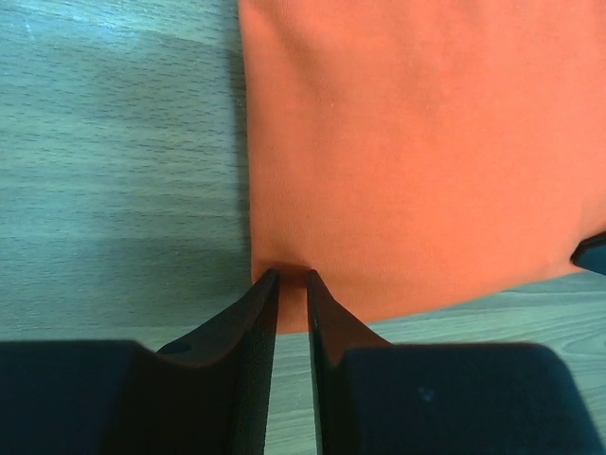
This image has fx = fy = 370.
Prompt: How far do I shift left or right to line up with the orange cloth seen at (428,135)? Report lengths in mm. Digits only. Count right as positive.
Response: 55

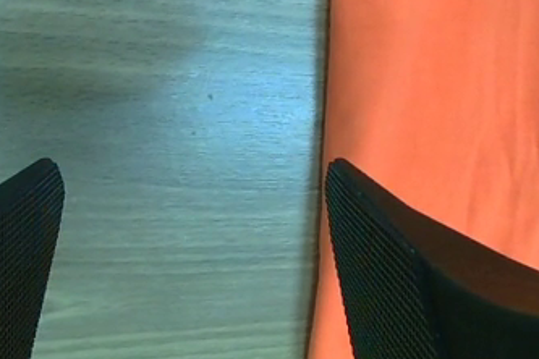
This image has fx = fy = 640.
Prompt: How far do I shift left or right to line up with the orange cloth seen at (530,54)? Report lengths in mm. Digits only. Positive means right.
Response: 123

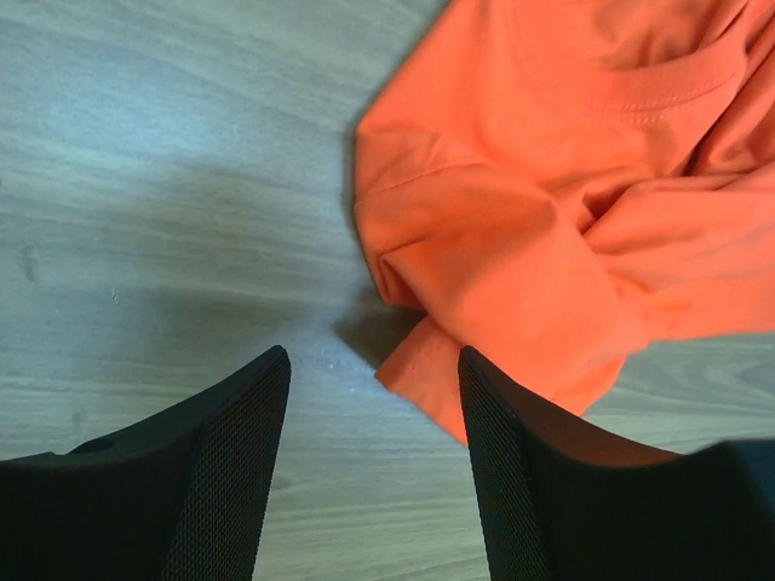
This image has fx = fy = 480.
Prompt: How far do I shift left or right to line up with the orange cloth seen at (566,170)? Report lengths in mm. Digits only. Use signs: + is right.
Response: 90

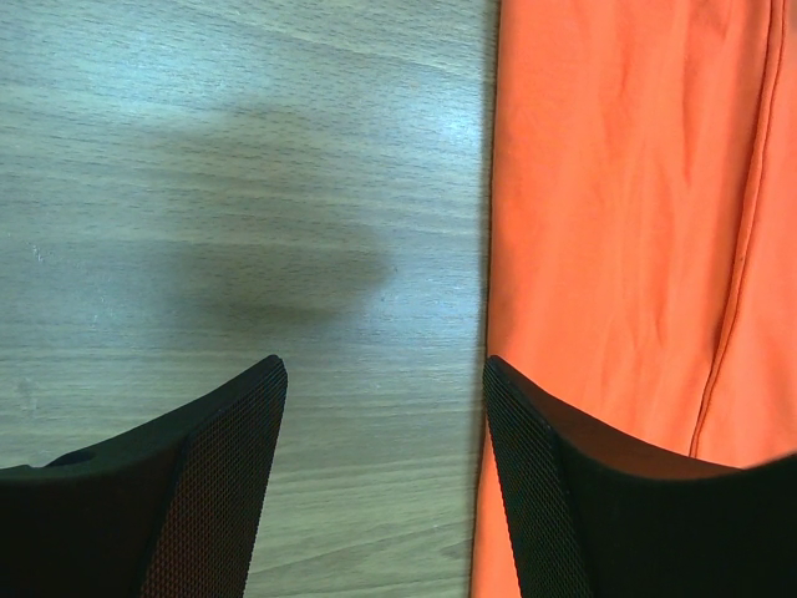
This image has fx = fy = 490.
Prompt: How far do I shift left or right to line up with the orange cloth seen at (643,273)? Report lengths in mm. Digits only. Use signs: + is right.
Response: 119

